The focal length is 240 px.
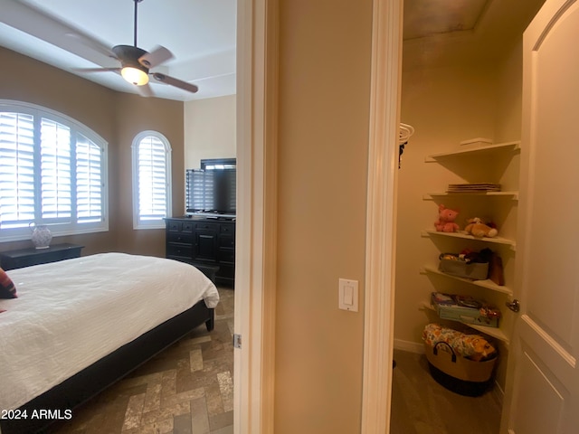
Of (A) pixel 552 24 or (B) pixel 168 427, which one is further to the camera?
(B) pixel 168 427

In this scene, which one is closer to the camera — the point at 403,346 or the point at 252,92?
the point at 252,92

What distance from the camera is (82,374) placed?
4.86ft

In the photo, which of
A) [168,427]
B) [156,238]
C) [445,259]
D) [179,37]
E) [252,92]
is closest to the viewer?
[252,92]

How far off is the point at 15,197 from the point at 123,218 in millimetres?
1328

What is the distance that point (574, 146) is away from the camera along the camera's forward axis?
876 mm

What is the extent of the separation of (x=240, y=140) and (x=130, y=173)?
14.1 ft

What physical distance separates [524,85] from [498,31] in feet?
2.72

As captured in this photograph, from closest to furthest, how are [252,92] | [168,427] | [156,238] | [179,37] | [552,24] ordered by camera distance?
[252,92]
[552,24]
[168,427]
[179,37]
[156,238]

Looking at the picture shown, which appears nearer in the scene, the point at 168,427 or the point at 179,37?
the point at 168,427

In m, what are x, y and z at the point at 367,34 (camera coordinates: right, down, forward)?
(0.24, -0.57, 0.76)

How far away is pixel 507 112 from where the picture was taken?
5.87 feet

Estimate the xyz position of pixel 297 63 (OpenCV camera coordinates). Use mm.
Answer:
(27, -533, 843)

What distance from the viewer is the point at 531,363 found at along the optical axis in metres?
1.09

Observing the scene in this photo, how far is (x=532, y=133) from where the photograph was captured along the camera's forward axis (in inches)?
44.5

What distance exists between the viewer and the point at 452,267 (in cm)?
191

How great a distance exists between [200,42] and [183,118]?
5.96 ft

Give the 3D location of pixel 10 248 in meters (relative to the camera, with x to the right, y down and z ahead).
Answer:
(-3.45, 0.39, 3.00)

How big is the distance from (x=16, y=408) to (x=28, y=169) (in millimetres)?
3229

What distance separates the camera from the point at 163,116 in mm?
4371

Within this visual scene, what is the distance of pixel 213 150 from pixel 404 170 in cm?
333

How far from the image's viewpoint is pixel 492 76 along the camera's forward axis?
196 centimetres

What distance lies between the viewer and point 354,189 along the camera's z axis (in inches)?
31.4
